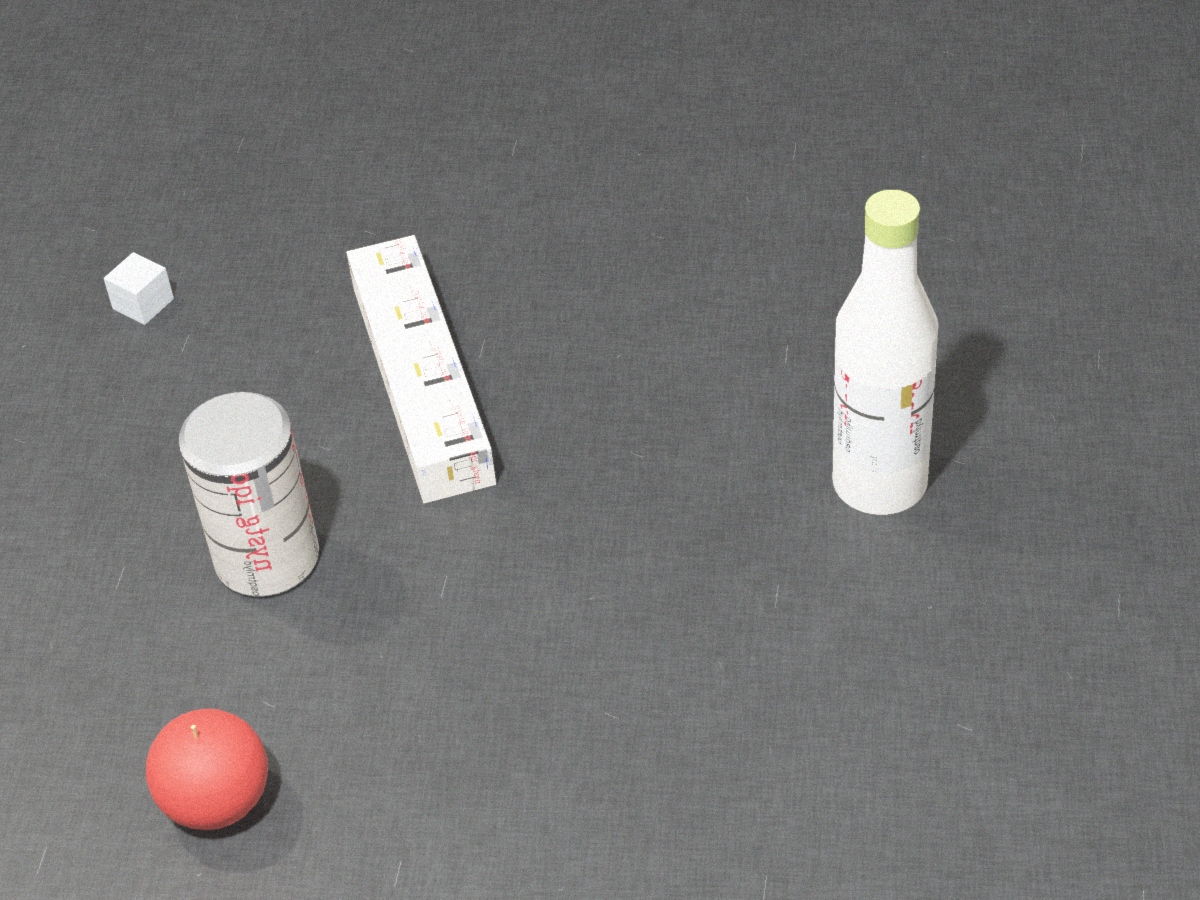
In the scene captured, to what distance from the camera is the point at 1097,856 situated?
4.237ft

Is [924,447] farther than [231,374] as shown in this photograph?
No

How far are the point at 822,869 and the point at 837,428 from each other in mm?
283

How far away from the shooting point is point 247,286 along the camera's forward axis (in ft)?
5.37

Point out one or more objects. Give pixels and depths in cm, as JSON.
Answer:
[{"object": "can", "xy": [250, 493], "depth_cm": 137.3}, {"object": "bottle", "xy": [885, 367], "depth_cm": 136.5}]

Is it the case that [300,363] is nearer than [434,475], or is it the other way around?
[434,475]

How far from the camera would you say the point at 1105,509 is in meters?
1.46

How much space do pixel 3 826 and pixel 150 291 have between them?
0.42 m

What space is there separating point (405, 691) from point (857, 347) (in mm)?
336

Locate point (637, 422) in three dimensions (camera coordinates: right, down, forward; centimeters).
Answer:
(2.4, -1.8, 152.8)

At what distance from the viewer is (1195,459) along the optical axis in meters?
1.48

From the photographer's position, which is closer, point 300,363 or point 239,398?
point 239,398

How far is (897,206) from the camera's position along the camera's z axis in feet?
4.30

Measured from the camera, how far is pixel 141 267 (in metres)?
1.61

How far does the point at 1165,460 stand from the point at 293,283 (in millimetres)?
605

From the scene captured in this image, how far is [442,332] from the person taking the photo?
60.72 inches

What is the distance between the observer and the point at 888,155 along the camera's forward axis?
168.7 centimetres

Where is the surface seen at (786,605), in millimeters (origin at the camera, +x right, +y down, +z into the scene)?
(113, 94, 1420)
